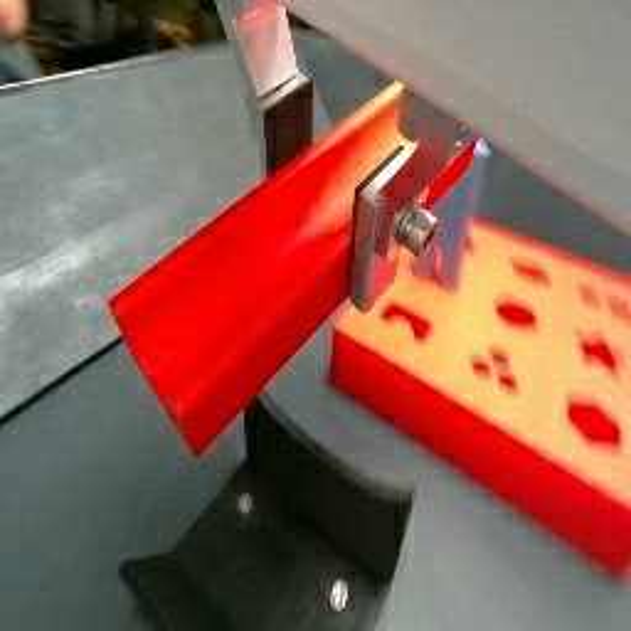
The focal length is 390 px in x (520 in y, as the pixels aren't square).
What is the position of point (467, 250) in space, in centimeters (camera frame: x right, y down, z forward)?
(16.9, -5.2, 40.7)

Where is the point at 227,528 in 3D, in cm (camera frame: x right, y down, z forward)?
(-5.3, 10.6, 25.3)

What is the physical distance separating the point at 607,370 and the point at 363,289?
26.9 centimetres

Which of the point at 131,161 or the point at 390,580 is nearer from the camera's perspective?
the point at 390,580

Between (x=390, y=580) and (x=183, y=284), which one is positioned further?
(x=390, y=580)

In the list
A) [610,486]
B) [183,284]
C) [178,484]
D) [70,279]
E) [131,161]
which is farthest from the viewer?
[131,161]

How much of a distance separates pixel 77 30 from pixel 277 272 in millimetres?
2969

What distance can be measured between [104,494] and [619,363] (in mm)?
401

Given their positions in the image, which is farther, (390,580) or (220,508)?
(220,508)

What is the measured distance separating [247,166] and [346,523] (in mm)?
379

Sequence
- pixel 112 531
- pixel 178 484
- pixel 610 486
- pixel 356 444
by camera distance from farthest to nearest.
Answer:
1. pixel 356 444
2. pixel 178 484
3. pixel 112 531
4. pixel 610 486

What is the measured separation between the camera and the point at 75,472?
0.926ft

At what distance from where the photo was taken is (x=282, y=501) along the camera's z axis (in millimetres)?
267

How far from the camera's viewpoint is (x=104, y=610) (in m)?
0.227

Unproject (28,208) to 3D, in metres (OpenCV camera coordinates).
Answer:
(-0.254, -0.073, 0.345)

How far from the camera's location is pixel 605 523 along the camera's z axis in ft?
0.786

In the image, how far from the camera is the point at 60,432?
0.303 meters

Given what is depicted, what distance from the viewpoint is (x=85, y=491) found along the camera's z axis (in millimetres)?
273

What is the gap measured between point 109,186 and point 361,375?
11.56 inches

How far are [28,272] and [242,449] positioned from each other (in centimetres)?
22.4

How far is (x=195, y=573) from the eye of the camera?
0.234 metres

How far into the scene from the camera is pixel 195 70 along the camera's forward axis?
1.642 feet

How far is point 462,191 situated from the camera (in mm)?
319
